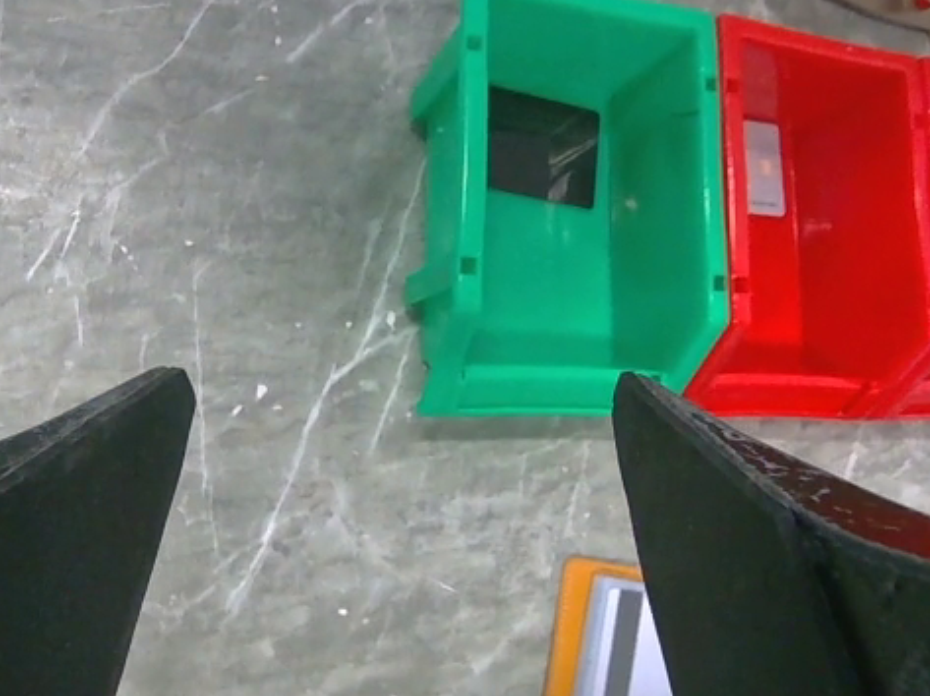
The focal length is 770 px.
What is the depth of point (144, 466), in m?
0.126
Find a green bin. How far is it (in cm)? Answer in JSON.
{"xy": [565, 109], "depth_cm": 39.8}
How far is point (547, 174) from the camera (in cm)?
39.1
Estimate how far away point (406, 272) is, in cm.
36.4
